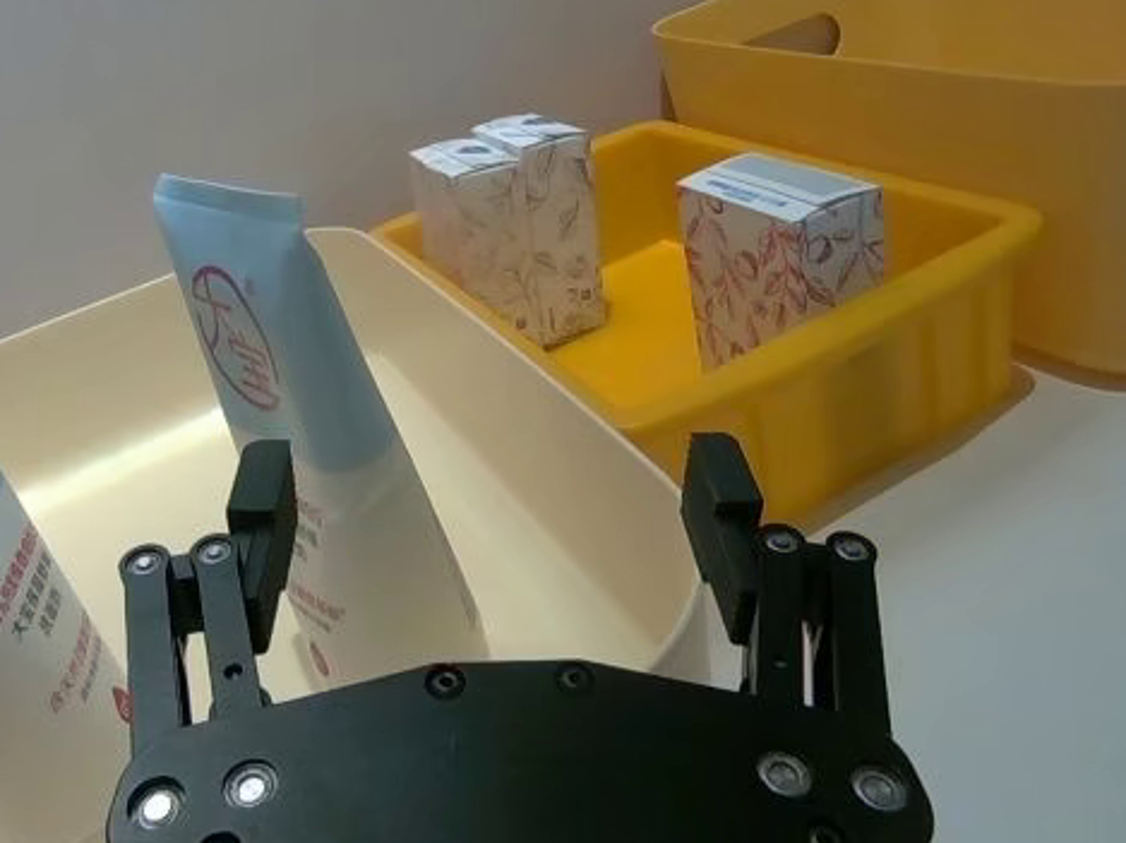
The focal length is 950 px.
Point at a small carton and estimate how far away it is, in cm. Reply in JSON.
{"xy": [783, 238], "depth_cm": 29.5}
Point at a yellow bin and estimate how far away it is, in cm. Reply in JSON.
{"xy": [1115, 97], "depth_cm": 28.6}
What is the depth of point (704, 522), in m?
0.169
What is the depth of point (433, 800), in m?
0.108
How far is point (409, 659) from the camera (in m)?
0.241
